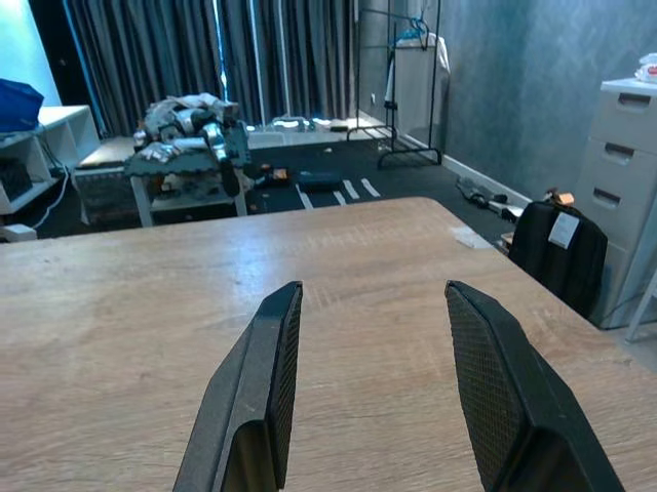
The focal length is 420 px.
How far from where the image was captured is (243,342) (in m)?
0.08

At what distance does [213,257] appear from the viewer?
40.8cm

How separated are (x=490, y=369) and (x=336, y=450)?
16.1 centimetres

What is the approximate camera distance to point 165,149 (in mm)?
1764

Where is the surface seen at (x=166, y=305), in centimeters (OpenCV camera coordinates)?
(-13.1, 5.4, 33.7)

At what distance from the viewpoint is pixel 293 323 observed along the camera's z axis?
90mm

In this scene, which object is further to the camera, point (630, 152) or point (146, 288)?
point (630, 152)

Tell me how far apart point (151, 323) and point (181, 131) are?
181.3 cm

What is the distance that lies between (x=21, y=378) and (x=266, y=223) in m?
0.27

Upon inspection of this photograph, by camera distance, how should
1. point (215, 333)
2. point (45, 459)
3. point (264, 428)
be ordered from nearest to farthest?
1. point (264, 428)
2. point (45, 459)
3. point (215, 333)

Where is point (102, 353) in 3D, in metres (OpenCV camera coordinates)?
(-0.158, 0.080, 0.289)

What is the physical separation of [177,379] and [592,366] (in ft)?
0.86

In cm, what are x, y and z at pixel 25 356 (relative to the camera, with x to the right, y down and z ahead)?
(-21.3, 8.2, 29.1)

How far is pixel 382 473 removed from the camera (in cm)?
20.1

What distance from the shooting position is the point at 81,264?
0.41 meters

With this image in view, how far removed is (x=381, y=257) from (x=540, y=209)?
110.3 centimetres

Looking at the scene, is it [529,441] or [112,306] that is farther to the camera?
[112,306]

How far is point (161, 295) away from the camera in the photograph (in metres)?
0.35

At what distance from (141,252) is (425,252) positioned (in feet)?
0.94

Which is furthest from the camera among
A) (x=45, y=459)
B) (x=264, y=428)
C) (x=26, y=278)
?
(x=26, y=278)

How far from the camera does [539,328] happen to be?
0.971 ft

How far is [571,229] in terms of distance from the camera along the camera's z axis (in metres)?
1.21

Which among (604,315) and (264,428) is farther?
(604,315)
